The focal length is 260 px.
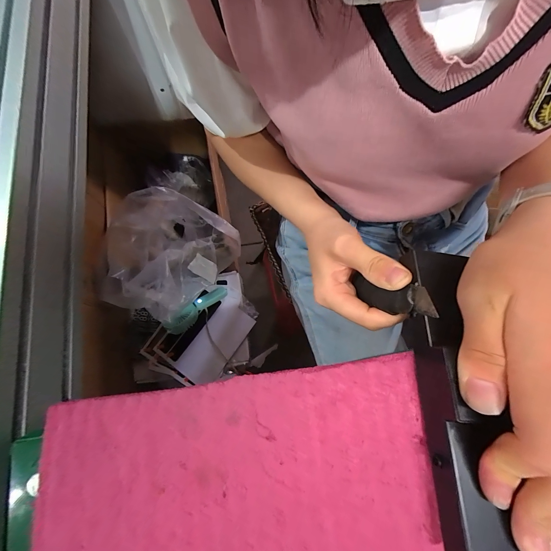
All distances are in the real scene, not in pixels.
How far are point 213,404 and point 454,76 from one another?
25.4cm

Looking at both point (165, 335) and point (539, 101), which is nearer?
point (539, 101)

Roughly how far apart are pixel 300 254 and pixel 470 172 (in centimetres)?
22.3

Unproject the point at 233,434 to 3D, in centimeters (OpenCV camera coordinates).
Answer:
(-2.5, 9.4, 15.3)

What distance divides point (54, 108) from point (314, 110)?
25.6 cm

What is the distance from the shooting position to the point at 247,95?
24.3 cm

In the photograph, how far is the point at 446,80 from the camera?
0.546ft

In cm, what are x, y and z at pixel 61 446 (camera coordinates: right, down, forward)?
(-12.4, 9.9, 15.0)

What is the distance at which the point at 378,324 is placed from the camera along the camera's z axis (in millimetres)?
193

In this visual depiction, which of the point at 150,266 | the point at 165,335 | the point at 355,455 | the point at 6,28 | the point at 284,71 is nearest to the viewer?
the point at 355,455

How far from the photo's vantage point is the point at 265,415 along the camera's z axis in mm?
156

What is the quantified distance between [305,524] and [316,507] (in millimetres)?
10

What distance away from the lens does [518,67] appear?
0.158m

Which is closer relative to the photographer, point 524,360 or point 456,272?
point 524,360

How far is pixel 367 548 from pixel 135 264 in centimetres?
67.5

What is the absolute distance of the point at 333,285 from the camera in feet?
0.700

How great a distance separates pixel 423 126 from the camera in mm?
197

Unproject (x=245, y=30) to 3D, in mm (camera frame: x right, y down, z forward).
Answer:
(-20, -165, 174)

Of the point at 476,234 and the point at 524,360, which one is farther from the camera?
the point at 476,234

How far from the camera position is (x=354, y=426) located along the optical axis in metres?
0.156

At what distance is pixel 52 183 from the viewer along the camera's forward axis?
240 mm

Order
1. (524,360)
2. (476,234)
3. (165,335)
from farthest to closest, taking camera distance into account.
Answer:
(165,335) > (476,234) > (524,360)

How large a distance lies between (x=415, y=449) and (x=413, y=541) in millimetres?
45
